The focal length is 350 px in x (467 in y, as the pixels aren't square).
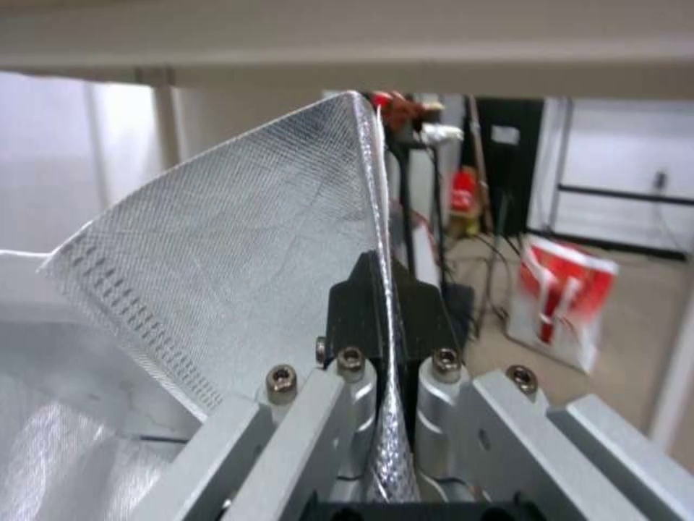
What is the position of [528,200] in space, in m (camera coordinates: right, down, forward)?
(1.304, -0.336, 2.570)

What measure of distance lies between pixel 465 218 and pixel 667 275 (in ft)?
3.935

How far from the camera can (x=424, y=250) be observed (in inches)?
46.21

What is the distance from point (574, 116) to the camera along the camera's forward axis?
2433mm

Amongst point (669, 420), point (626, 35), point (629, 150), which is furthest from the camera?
point (629, 150)

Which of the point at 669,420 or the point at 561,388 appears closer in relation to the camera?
the point at 669,420

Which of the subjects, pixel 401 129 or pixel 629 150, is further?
pixel 629 150

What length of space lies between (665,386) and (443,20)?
72.7cm

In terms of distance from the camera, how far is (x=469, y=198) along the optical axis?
244.9cm

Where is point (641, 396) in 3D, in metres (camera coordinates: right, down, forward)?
(0.958, 0.332, 1.149)

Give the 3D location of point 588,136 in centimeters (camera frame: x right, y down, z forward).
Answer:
(165.5, -65.3, 242.2)

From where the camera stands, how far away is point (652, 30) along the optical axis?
204 mm

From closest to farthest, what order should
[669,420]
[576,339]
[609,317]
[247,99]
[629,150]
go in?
[669,420] → [247,99] → [576,339] → [609,317] → [629,150]

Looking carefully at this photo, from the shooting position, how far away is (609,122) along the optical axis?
7.742 feet

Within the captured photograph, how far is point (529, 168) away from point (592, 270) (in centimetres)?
150.3

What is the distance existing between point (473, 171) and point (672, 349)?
211.0 centimetres

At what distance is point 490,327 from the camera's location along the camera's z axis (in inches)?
57.55

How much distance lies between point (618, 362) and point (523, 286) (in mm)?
409

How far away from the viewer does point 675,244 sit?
2.325 m

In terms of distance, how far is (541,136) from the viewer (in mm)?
2504

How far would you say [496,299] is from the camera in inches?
66.24

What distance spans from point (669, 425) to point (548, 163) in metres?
2.173

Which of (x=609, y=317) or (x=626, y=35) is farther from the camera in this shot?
(x=609, y=317)
